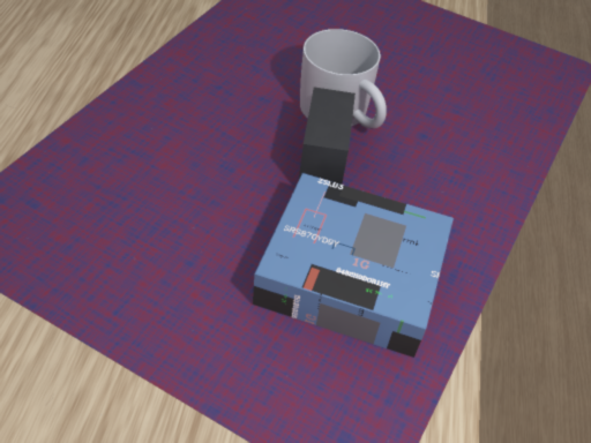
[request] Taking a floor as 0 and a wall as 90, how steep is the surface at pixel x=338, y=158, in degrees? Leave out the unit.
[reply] 90
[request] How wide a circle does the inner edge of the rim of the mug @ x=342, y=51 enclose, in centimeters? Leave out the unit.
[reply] 7.2
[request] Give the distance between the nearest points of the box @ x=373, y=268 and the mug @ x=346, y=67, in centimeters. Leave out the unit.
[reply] 10.0
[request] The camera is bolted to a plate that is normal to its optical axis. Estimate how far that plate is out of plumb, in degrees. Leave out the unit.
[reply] 49
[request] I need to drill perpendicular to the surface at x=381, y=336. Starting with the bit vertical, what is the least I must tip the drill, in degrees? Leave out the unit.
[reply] 90
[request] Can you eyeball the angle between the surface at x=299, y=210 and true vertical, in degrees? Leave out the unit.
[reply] 90
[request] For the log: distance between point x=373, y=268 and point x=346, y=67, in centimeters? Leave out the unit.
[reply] 27.5
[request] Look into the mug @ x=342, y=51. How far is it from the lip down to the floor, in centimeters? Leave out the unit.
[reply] 6.6
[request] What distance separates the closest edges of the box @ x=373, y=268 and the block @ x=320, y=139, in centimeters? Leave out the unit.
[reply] 1.6
